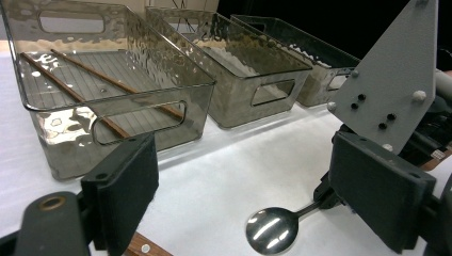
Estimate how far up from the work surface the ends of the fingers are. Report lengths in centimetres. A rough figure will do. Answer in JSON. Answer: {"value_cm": 11}
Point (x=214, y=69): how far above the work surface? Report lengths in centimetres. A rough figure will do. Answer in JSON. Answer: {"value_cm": 7}
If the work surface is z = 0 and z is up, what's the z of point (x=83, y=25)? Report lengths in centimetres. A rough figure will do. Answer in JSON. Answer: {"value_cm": 4}
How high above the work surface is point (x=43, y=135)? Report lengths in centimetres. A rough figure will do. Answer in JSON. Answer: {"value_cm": 5}
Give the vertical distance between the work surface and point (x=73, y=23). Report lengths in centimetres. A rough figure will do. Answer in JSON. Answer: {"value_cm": 4}
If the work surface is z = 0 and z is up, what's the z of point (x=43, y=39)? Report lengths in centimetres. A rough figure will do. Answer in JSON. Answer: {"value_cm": 2}
